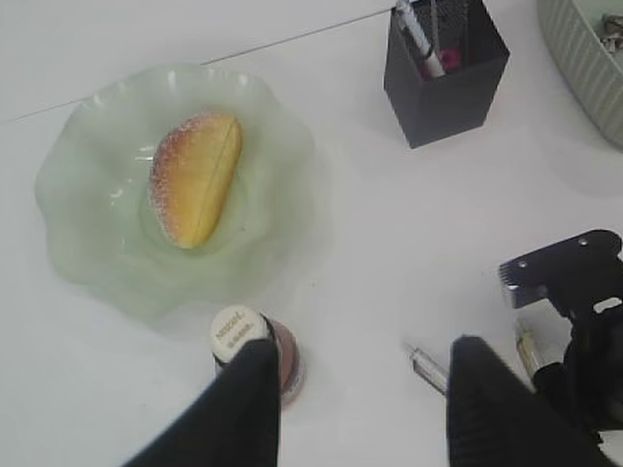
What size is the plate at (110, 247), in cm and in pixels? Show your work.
Real size ≈ 20.8 cm
Opposite edges: (44, 215), (308, 160)
Size in the image = √((308 - 44)² + (215 - 160)²) = 270 px
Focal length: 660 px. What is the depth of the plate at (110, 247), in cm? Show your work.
Depth = focal length · real size / size in the image = 660 · 20.8 / 270 = 50.8 cm
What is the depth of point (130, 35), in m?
0.645
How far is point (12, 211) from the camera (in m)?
0.574
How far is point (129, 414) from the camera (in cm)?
50.9
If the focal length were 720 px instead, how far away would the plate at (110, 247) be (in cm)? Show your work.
Depth = focal length · real size / size in the image = 720 · 20.8 / 270 = 55.5 cm
